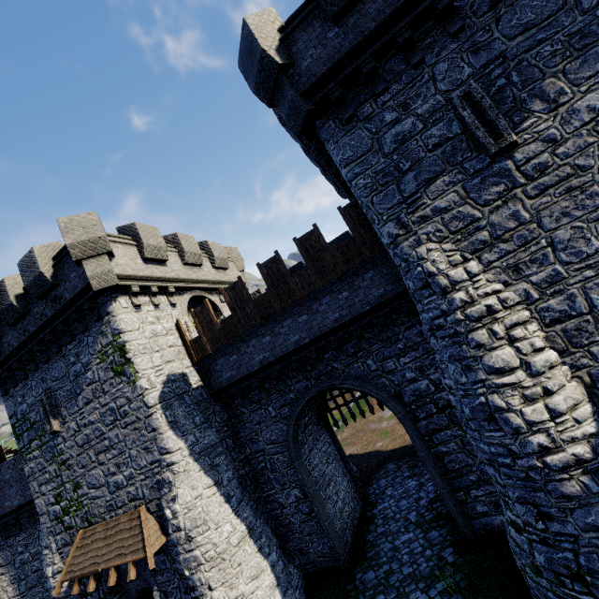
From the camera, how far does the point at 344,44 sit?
780 centimetres

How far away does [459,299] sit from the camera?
7.11m

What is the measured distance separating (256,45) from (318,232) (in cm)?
574

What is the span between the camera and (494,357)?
6707 millimetres

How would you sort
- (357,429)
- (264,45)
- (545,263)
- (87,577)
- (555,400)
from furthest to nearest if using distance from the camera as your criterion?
1. (357,429)
2. (87,577)
3. (264,45)
4. (545,263)
5. (555,400)

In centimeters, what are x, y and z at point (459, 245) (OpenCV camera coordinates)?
(390, -132, 733)

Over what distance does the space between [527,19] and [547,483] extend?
33.3ft

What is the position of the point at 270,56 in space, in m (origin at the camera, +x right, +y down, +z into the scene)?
(-0.78, -6.60, 8.13)

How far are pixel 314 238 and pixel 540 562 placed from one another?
34.7ft

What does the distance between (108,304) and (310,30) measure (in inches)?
461

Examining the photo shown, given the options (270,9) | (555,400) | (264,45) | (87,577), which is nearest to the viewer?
(555,400)

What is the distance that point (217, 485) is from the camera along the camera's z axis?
11328 mm

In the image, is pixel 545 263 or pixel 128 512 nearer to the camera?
pixel 545 263

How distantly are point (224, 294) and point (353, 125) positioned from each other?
319 inches

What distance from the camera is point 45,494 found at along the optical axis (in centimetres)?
1395

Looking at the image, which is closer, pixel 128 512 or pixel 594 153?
pixel 594 153

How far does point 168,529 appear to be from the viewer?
10.7m

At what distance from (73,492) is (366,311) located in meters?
14.9

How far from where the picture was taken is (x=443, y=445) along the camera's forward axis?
1053 cm

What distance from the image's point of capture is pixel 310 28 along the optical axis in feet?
26.7

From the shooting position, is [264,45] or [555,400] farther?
[264,45]

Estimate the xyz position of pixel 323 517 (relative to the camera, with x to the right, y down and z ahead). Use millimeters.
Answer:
(962, 8770, 12070)

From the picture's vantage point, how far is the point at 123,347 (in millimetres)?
11820
